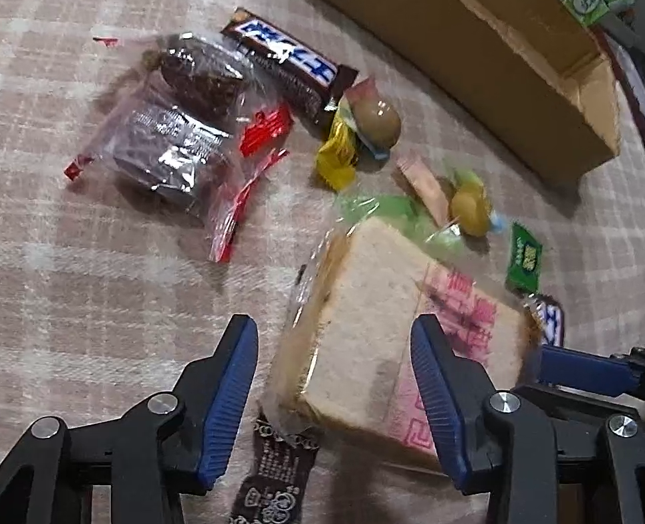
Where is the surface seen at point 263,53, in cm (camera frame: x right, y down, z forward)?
(-2.8, -9.5, 17.0)

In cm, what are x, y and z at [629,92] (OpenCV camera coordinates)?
(64.4, -33.6, 62.6)

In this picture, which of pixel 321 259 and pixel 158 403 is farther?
pixel 321 259

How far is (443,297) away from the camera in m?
0.157

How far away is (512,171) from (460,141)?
0.049 metres

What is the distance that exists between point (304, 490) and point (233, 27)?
20.1cm

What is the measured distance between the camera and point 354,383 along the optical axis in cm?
13.4

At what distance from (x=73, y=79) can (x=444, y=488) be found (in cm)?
25.7

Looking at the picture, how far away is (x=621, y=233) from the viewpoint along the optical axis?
1.016ft

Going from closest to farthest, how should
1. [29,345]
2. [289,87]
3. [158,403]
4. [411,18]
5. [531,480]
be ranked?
[531,480], [158,403], [29,345], [289,87], [411,18]

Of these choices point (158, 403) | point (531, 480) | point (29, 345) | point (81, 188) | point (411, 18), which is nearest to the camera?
point (531, 480)

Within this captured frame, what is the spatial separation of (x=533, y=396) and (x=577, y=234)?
0.196 m

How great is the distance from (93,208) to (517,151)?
0.258 m

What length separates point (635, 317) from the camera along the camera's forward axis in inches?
11.31

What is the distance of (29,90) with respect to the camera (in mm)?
136

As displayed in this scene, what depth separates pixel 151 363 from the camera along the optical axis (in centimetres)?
13.7

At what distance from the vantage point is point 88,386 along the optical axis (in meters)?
0.125

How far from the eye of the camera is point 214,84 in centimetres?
14.3

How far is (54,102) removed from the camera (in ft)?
0.463

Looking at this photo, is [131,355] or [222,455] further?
[131,355]

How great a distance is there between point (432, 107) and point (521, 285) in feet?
0.400

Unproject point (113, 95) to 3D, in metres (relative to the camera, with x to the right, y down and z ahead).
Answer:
(-0.094, -0.071, 0.155)

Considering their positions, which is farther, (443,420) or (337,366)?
(337,366)
